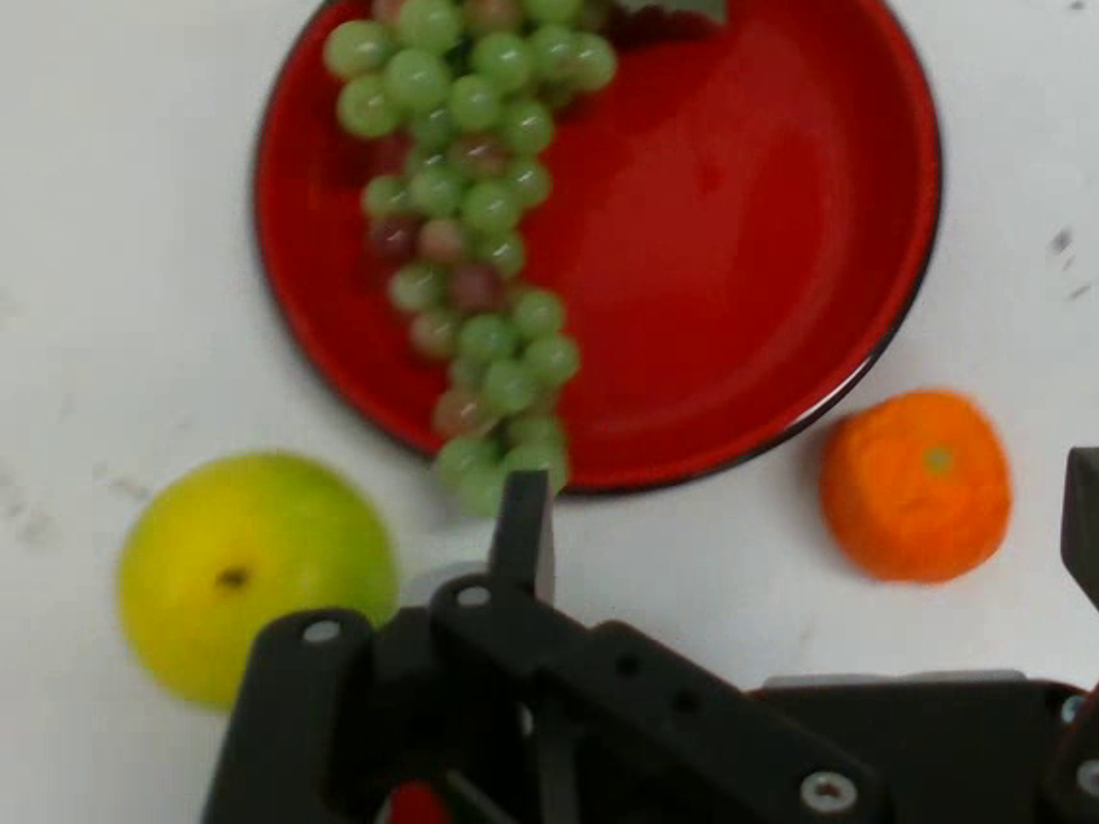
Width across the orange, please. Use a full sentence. The physical width of the orange comes out to 0.057 meters.
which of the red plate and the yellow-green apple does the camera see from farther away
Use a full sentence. Between the red plate and the yellow-green apple, the object deeper in the scene is the red plate.
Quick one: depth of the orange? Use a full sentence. The orange sits 0.344 meters from the camera.
